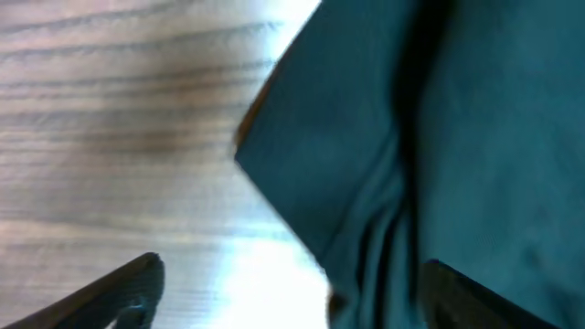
Relative to the jaws and in their own frame, the dark fabric at <370, 192> is thirty-six millimetres right, one millimetre up and forty-seven millimetres forward.
